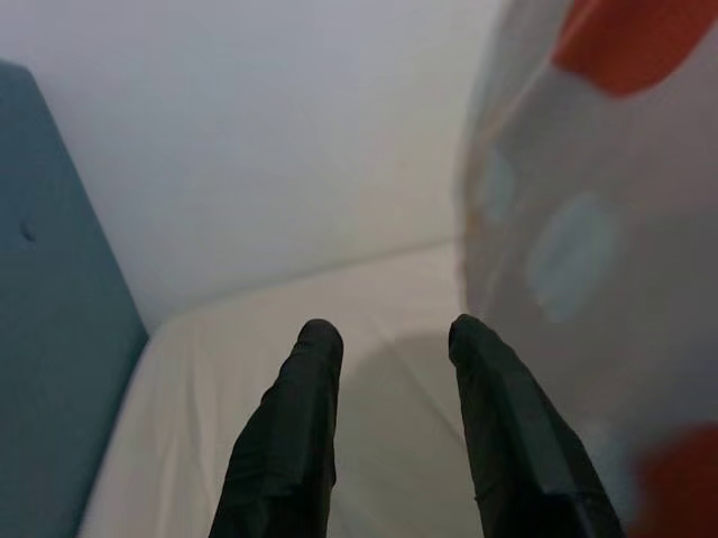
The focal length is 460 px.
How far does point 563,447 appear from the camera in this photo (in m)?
0.064

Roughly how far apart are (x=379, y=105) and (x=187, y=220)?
40.0 centimetres

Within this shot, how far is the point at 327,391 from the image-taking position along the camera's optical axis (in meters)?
0.078

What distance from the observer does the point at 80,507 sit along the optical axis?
1.483 ft

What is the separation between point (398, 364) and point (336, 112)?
0.467m

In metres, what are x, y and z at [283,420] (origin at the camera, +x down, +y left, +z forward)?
(0.023, 0.012, 0.069)

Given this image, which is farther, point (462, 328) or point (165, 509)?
point (165, 509)

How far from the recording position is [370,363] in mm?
614

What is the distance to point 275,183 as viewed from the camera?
2.719 feet

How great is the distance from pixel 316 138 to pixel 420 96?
8.02 inches

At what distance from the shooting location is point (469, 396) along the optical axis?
0.093 m

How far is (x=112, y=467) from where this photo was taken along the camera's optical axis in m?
0.530

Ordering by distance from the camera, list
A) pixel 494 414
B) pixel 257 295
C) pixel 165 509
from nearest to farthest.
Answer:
1. pixel 494 414
2. pixel 165 509
3. pixel 257 295

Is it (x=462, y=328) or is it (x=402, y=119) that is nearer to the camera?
(x=462, y=328)

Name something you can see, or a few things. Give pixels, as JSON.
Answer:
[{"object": "light wall", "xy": [259, 135]}, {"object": "dark teal headboard", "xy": [46, 335]}]

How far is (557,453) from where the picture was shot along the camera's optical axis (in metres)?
0.065

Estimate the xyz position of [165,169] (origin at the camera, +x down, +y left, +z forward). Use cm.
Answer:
(-17.1, 34.0, 79.0)

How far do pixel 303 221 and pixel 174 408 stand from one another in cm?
39.7
